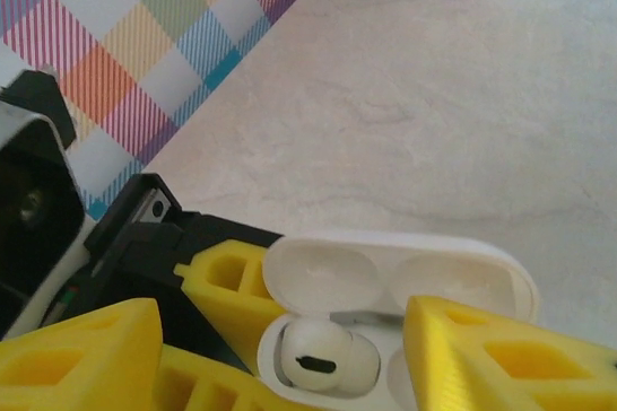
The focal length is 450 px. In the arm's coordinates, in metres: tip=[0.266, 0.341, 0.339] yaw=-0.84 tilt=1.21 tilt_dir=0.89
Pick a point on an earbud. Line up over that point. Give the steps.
Earbud: at (322, 357)
Where the gripper would land: (294, 331)
Offset right in the picture ≈ 0.005 m
Offset up in the picture ≈ -0.006 m
Picture right, in the arm's axes = (cos(yaw), sin(yaw)) = (cos(-0.84), sin(-0.84)) = (0.667, -0.745)
Picture up, in the arm's axes = (-sin(yaw), cos(yaw)) = (0.745, 0.667)
Move = offset right * picture right + offset up * picture up = 0.005 * (0.667, -0.745) + (-0.006) * (0.745, 0.667) = (-0.001, -0.008) m
New position = tip + move = (0.266, 0.341) + (-0.001, -0.008) = (0.265, 0.333) m
Distance to move = sqrt((-0.001)^2 + (-0.008)^2) = 0.008 m
Already lined up (within 0.02 m)? 0.008 < 0.02, so yes
